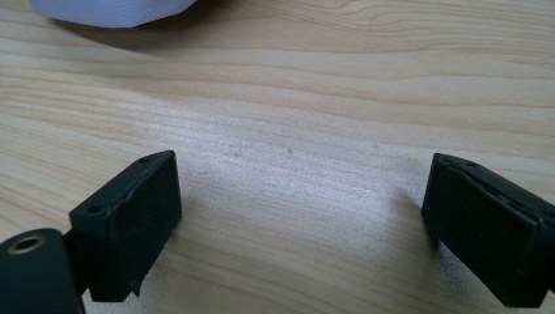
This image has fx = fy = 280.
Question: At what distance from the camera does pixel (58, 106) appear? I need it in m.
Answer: 0.119

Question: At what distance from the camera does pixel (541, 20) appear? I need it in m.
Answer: 0.142

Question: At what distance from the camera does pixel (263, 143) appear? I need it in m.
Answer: 0.111

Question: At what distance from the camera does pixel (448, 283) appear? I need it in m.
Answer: 0.088

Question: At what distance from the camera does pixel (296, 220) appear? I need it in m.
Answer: 0.097

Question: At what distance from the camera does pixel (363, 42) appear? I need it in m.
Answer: 0.135

